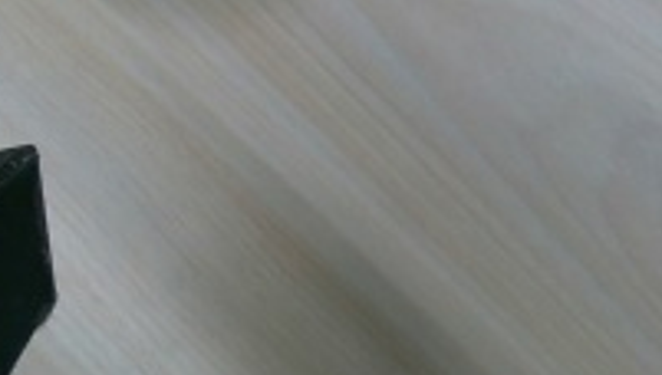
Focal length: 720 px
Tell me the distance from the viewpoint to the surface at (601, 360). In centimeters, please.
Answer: 16.0 cm
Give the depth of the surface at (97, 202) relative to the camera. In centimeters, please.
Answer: 16.0 cm
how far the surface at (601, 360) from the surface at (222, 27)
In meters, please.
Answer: 0.113 m
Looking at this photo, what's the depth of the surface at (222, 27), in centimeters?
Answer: 16.3 cm
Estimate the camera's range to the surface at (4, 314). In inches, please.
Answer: 3.2 in
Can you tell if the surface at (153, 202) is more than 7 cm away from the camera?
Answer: yes
